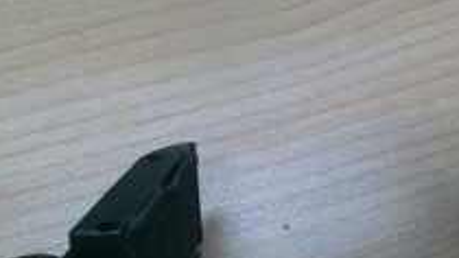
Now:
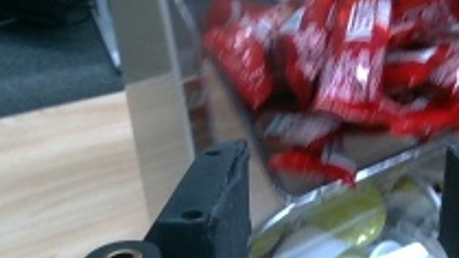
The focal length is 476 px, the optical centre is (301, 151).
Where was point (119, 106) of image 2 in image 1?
out of view
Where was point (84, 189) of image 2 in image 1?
out of view
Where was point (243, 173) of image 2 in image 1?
on the gripper
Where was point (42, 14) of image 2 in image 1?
out of view
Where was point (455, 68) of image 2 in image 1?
out of view
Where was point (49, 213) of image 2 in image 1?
out of view
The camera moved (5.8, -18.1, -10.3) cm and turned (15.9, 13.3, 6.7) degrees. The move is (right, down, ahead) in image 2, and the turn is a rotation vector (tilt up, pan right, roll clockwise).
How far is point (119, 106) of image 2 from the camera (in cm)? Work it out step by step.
Same point in image 1: out of view, so can't triangulate
Depth by eye ≈ 47.1 cm
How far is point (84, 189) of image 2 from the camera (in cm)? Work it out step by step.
Same point in image 1: out of view, so can't triangulate
Depth by eye ≈ 39.1 cm
